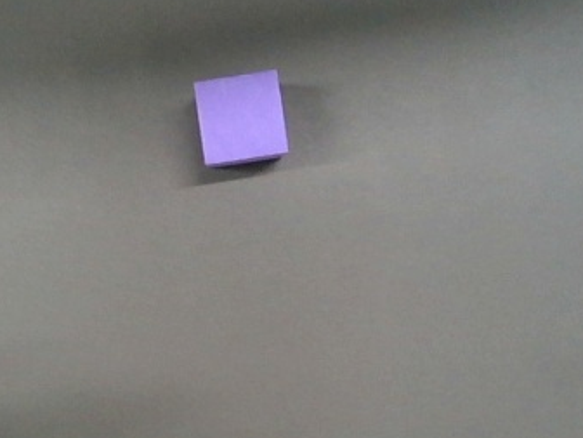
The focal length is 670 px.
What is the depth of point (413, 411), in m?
0.566
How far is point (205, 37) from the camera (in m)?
0.537
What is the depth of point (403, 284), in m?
0.555
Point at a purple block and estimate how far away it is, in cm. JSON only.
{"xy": [240, 108], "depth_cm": 48.2}
